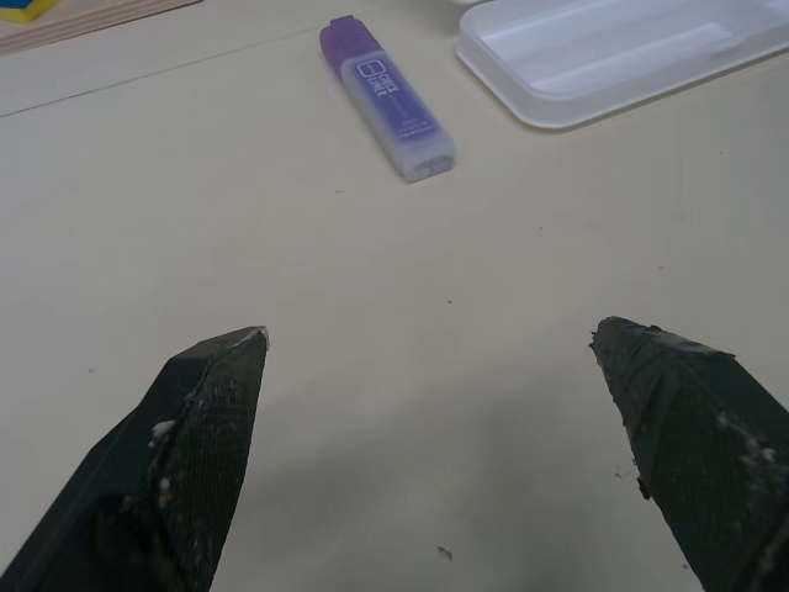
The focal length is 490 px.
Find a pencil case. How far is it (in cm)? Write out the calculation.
Location: (624, 56)
Opposite edges: (466, 64), (744, 64)
Span in pixels = 744 - 466 = 278 px
Real span ≈ 13.2 cm
Distance from the camera = focal length · real span / span in pixels = 490 · 13.2 / 278 = 23.3 cm
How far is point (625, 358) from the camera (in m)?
0.087
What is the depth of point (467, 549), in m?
0.123
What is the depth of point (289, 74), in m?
0.259
